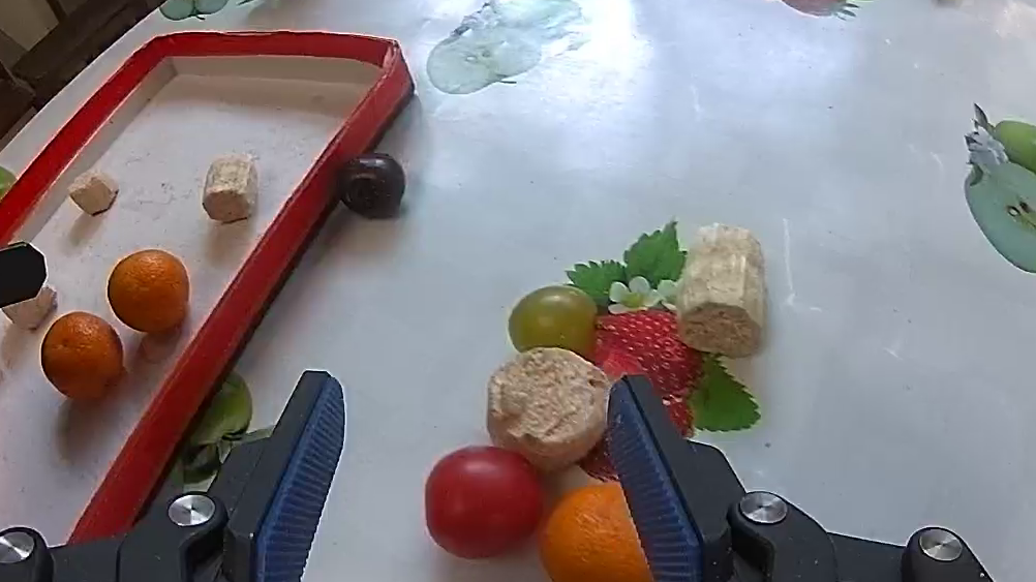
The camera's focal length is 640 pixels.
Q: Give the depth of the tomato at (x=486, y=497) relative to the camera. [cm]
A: approx. 15.5cm
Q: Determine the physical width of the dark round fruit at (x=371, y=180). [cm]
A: approx. 2.6cm
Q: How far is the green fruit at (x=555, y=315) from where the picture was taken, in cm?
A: approx. 19.0cm
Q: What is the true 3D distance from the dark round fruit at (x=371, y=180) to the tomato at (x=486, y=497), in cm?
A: approx. 13.7cm
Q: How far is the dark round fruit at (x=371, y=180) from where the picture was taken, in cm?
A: approx. 25.0cm
